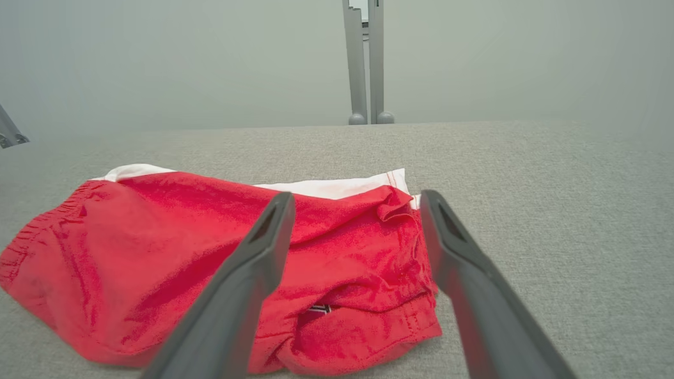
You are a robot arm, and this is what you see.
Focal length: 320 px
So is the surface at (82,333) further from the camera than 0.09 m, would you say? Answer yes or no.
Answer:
Yes.
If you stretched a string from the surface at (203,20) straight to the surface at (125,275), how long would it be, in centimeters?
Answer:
About 63.7 cm apart.
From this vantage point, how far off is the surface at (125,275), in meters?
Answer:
0.209 m, roughly.
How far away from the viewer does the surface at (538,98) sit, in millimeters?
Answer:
I'd estimate 684 mm.
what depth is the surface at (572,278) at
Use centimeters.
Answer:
The depth is 21.6 cm.
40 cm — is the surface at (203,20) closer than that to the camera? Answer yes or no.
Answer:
No.
